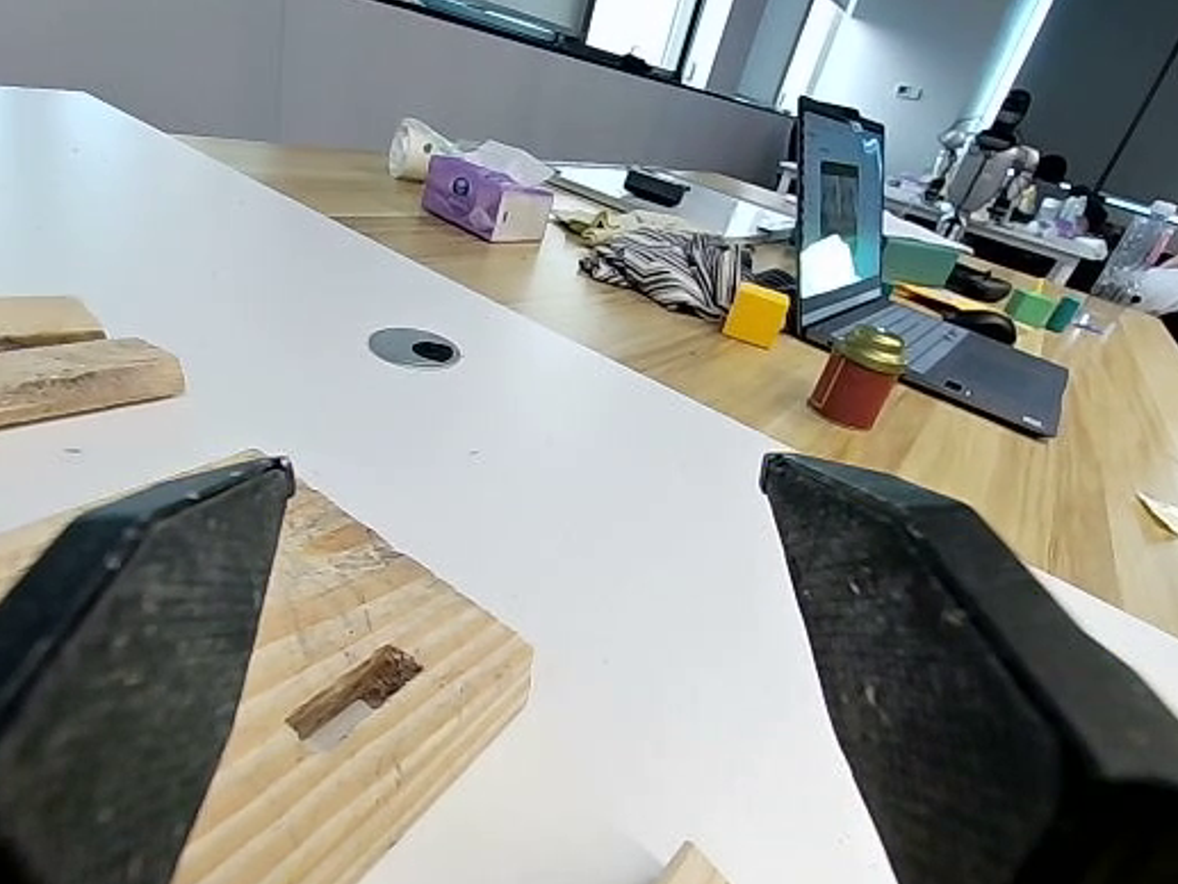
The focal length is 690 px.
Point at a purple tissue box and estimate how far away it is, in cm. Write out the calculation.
Position in the image: (465, 192)
Edge pixels: (428, 181), (545, 225)
Apparent size = sqrt((545 - 428)^2 + (225 - 181)^2) = 125 px
Physical size ≈ 15.0 cm
Distance = focal length * physical size / apparent size = 690 * 15.0 / 125 = 82.8 cm
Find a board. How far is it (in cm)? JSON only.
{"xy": [370, 641], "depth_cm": 20.5}
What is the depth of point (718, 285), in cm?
72.1
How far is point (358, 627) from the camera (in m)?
0.208
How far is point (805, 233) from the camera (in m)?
0.732
